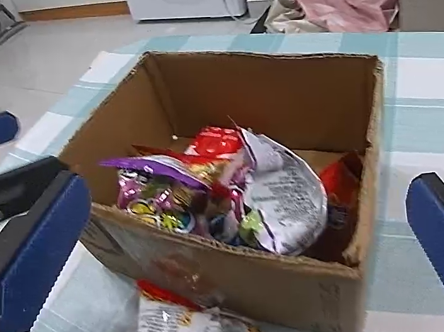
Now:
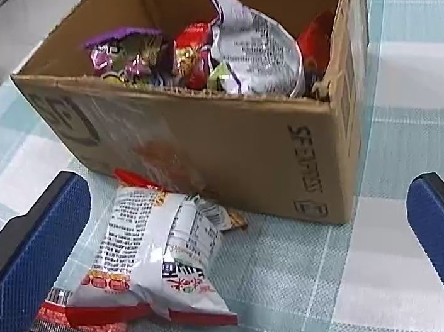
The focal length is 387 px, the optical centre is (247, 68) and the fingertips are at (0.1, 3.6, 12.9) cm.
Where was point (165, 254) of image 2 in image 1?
out of view
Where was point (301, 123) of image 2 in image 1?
[332, 282]
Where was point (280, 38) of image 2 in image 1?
[305, 174]
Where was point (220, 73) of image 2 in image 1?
[252, 223]
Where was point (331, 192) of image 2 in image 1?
[347, 319]
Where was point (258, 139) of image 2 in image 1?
[287, 283]
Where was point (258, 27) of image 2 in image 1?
[286, 167]
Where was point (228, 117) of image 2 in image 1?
[262, 269]
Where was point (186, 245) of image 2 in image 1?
out of view
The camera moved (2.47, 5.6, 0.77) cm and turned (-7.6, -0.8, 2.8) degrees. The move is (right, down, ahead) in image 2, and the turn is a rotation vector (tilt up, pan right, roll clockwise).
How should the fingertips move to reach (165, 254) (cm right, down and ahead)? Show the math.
Same point in image 1: out of view, so can't triangulate
Depth by eye ≈ 18.7 cm
Right of the camera ≈ -4.4 cm
Down from the camera ≈ 10.0 cm
Offset = (right, down, depth) - fingertips = (-4.4, 10.0, 18.7) - (0.1, 3.6, 12.9) = (-4.5, 6.4, 5.8) cm
If I closed now, would that point be between the fingertips? no
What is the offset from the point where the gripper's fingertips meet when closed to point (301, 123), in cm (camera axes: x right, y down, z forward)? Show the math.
Same point in image 1: (332, 282)
Lens distortion: too large to triangulate
Depth by eye ≈ 17.5 cm
Right of the camera = (x - centre x) × depth / focal length = (301 - 247) × 17.5 / 387 = 2.4 cm
Down from the camera = (y - centre y) × depth / focal length = (123 - 68) × 17.5 / 387 = 2.5 cm
Offset = (right, down, depth) - fingertips = (2.4, 2.5, 17.5) - (0.1, 3.6, 12.9) = (2.3, -1.1, 4.6) cm
If I closed now, would that point be between the fingertips? no
